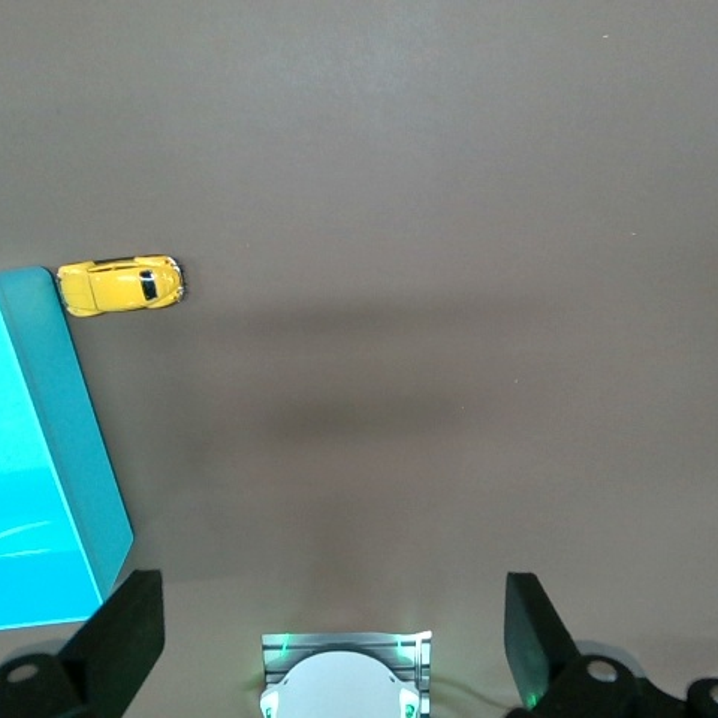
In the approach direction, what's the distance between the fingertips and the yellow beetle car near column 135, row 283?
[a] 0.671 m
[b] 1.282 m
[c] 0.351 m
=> c
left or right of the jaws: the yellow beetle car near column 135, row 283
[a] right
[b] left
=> b
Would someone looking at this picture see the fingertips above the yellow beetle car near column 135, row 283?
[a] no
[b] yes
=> a
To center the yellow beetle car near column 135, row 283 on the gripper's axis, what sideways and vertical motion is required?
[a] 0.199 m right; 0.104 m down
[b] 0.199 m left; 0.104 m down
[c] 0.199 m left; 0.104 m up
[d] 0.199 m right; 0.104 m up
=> c
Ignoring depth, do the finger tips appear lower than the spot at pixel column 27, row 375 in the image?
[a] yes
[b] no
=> a
